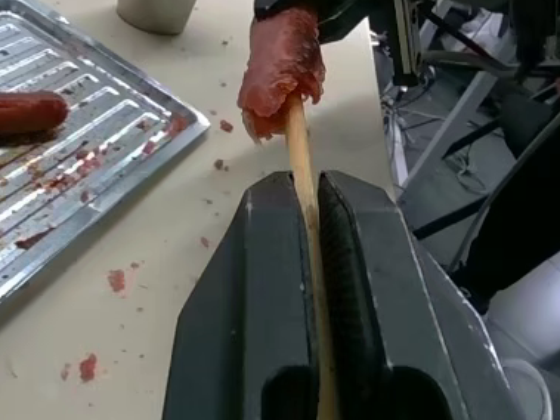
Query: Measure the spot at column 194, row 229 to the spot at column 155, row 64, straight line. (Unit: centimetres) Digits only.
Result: 14.0
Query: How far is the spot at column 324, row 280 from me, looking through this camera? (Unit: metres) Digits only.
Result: 0.079
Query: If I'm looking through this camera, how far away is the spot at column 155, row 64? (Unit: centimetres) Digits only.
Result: 34.2
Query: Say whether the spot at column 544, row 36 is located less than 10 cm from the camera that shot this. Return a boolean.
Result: False
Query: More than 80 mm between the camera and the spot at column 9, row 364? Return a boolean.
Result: True
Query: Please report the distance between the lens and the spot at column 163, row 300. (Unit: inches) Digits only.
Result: 8.5
